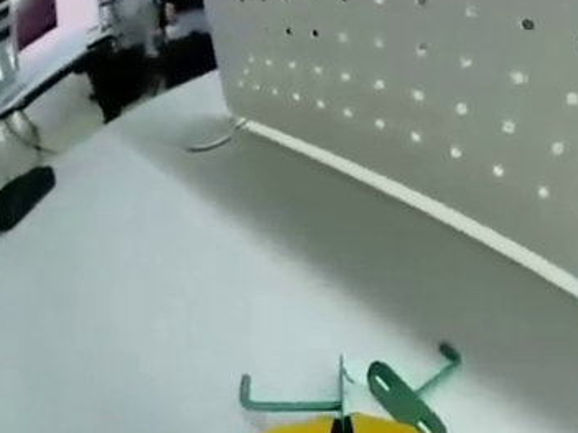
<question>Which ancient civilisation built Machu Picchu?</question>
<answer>The Inca</answer>
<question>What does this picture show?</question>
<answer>It shows green hook-shaped pieces near yellow gripper tips, above a white surface beside an upright grey panel full of holes.</answer>
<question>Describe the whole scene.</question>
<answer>A pale worktop fills most of the view, with a grey perforated panel standing along its right side. Green hook-like parts are at the bottom, next to the yellow tips of the gripper. A dark object lies at the left edge, and the background at the upper left is blurry and cluttered.</answer>
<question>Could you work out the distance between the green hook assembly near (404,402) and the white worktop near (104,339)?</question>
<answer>Approx. 16.4 centimeters.</answer>
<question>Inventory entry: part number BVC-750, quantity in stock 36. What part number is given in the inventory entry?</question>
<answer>The part number is BVC-750.</answer>
